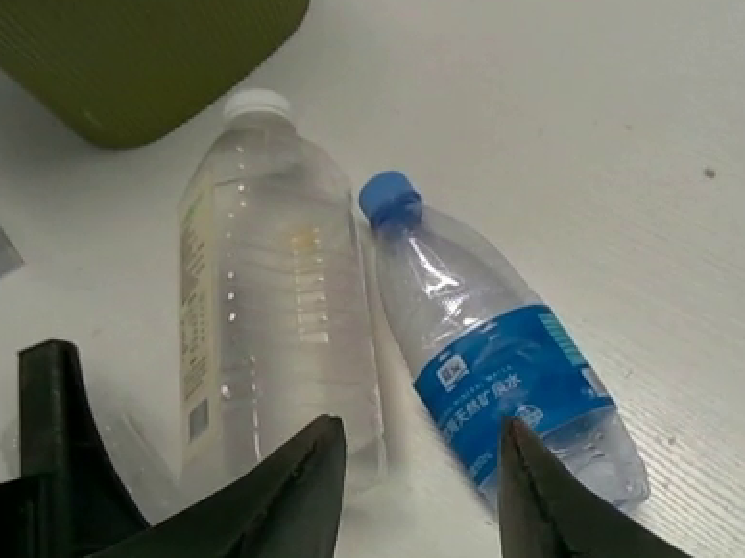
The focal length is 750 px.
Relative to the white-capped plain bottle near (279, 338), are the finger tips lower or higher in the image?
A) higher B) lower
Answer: B) lower
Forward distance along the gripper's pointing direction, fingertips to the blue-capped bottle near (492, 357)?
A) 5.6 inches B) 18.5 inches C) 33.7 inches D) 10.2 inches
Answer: A) 5.6 inches
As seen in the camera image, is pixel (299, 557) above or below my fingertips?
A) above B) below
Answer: B) below
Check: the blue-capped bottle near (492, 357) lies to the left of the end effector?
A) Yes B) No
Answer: B) No
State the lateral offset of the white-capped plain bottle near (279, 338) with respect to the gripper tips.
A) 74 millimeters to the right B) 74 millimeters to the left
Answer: B) 74 millimeters to the left
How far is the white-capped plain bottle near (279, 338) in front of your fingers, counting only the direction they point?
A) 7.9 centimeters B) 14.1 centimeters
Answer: B) 14.1 centimeters
